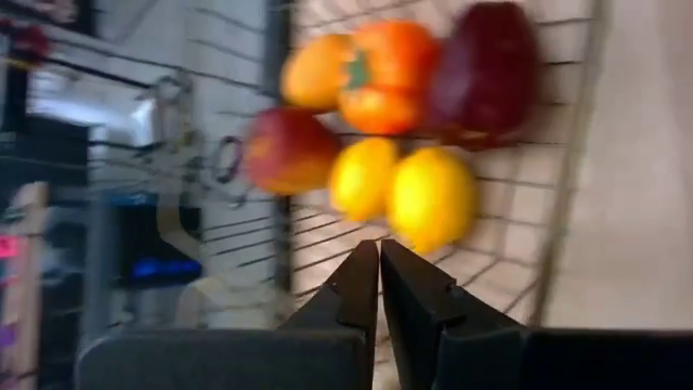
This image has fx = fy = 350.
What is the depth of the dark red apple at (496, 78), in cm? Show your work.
Real size ≈ 5.5 cm
Endpoints: (440, 59), (536, 92)
Size in the image = sqrt((536 - 440)^2 + (92 - 59)^2) = 102 px
Depth = focal length * real size / size in the image = 350 * 5.5 / 102 = 18.9 cm
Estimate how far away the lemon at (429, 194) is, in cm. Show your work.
Real size ≈ 6.1 cm
Endpoints: (412, 154), (450, 243)
Size in the image = sqrt((450 - 412)^2 + (243 - 154)^2) = 97 px
Depth = focal length * real size / size in the image = 350 * 6.1 / 97 = 22.0 cm
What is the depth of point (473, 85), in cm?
18.6
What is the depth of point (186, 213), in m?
2.280
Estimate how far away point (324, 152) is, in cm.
28.5
